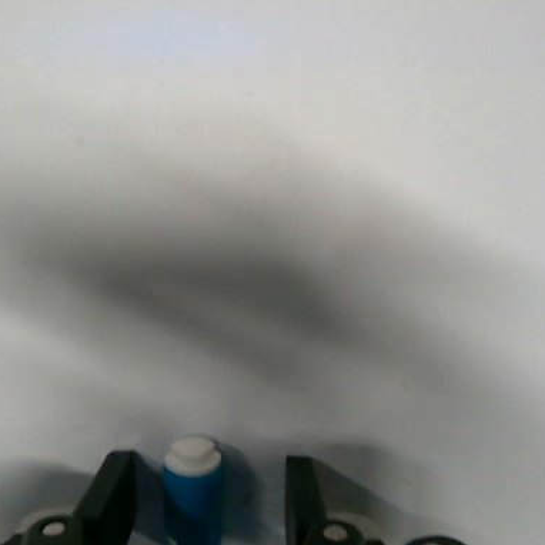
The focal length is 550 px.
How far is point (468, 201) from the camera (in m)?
0.144
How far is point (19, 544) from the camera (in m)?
0.116
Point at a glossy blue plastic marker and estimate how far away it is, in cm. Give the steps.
Pixel: (191, 475)
Edges: (166, 531), (220, 531)
Span in pixels = 220 - 166 = 54 px
True span ≈ 1.4 cm
Distance from the camera = focal length · true span / span in pixels = 550 · 1.4 / 54 = 14.3 cm
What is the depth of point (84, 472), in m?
0.157
